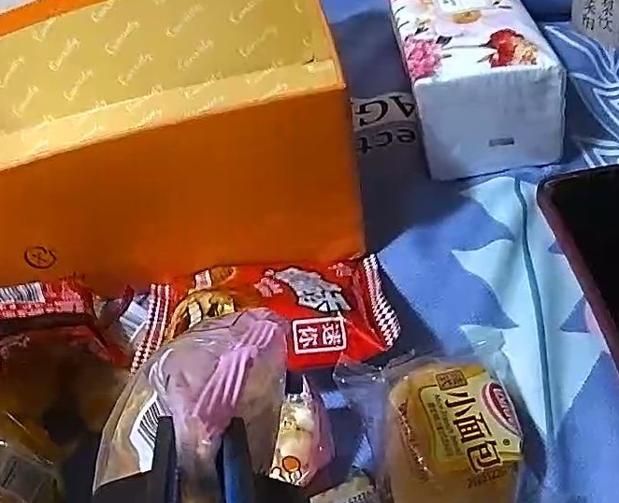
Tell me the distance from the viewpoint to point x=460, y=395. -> 8.8 in
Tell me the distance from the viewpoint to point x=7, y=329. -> 9.5 in
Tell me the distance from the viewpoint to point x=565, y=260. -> 12.2 in
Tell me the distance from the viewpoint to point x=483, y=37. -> 12.1 in
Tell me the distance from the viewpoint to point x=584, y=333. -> 11.0 in
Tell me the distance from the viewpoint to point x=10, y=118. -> 18.0 in
